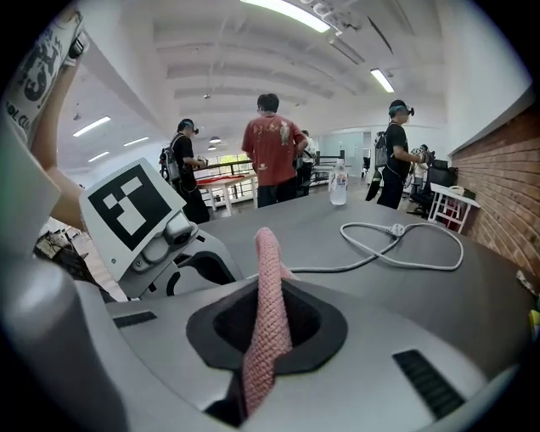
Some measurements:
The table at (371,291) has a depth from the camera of 17 centimetres.
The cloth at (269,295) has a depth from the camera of 8 centimetres.
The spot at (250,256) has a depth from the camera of 29 centimetres.
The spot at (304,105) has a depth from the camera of 390 centimetres.
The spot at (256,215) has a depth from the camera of 51 centimetres.
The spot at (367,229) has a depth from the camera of 34 centimetres.
